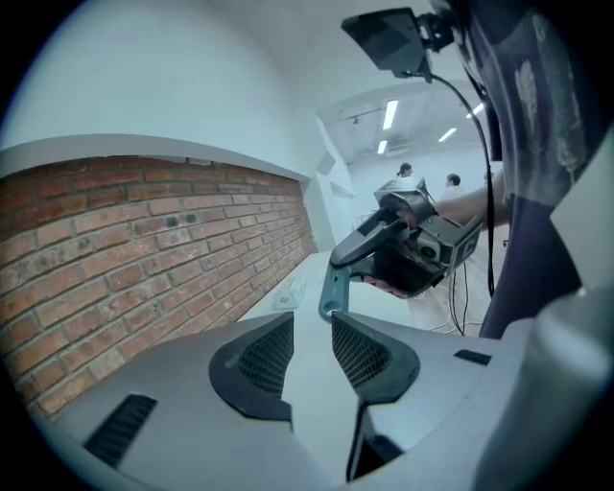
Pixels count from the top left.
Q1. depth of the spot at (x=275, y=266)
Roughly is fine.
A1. 0.8 m, roughly.

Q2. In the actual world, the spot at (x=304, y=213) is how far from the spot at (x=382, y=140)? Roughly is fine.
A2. Around 4.4 m, point to point.

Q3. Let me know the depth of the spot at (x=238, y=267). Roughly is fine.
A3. That's 0.6 m.

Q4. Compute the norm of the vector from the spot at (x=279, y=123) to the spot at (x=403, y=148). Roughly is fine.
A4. I get 5.3 m.

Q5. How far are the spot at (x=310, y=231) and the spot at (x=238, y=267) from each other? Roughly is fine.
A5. Around 0.8 m, point to point.

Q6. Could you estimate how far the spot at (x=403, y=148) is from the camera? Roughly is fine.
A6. I'd say 4.0 m.

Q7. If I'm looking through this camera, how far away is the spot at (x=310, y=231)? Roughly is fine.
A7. The depth is 1.3 m.

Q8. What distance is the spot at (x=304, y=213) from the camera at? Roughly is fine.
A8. Somewhere near 1.3 m.

